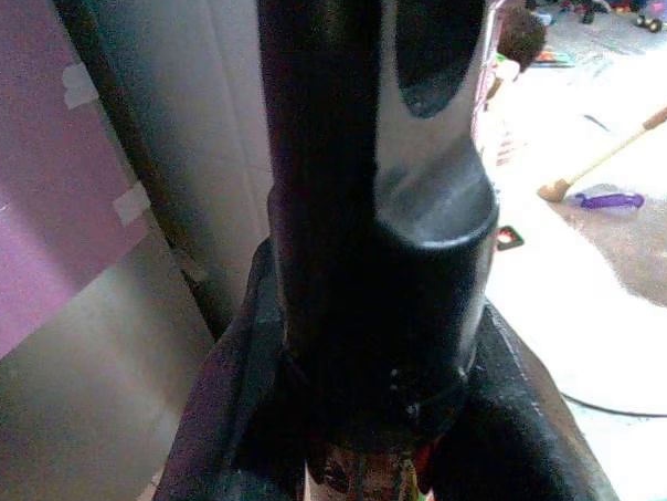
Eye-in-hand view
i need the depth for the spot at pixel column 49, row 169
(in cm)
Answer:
41 centimetres
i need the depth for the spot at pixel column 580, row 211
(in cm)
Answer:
116 centimetres
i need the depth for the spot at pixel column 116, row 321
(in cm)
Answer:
54 centimetres
